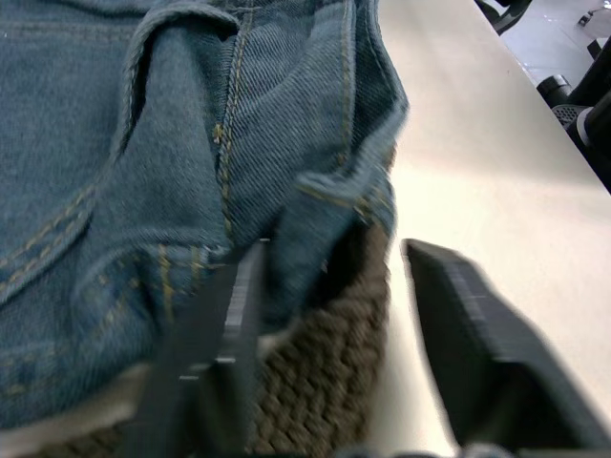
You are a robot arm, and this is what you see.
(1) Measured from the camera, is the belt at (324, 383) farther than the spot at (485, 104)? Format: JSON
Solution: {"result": false}
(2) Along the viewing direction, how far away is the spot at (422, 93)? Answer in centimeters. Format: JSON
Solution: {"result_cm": 17.5}
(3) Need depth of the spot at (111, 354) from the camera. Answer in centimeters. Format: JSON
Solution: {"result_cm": 8.4}
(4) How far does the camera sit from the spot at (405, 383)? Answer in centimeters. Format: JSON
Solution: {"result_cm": 10.1}
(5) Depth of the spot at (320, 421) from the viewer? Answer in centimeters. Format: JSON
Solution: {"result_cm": 8.2}
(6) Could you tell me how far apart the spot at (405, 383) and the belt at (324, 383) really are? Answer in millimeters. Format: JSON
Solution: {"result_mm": 30}
